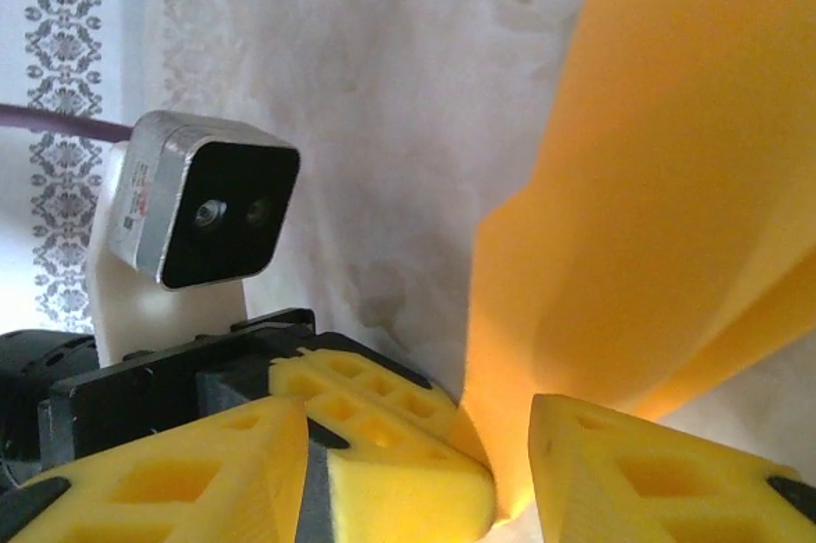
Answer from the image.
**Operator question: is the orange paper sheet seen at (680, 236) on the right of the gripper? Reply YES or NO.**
YES

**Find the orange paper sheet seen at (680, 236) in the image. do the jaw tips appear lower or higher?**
lower

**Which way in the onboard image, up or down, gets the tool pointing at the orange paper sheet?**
up

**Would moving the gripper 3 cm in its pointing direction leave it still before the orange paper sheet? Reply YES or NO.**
NO

